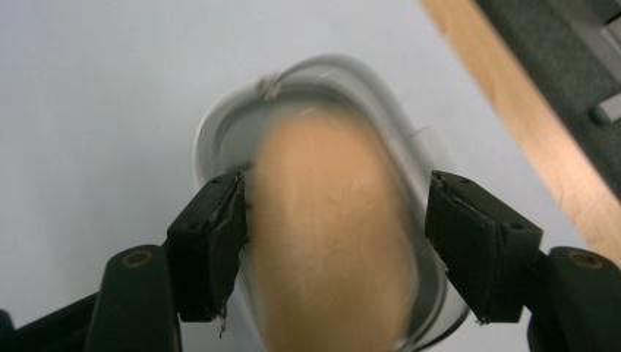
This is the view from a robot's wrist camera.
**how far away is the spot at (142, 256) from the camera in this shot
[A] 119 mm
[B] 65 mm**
B

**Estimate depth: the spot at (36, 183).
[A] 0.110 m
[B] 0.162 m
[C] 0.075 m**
B

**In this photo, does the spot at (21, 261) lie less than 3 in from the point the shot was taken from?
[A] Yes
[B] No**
B

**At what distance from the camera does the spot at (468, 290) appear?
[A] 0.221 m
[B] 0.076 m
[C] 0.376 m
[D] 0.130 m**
B

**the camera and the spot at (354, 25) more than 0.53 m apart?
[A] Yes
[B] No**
B

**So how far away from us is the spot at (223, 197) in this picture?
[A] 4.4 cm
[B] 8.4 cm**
B

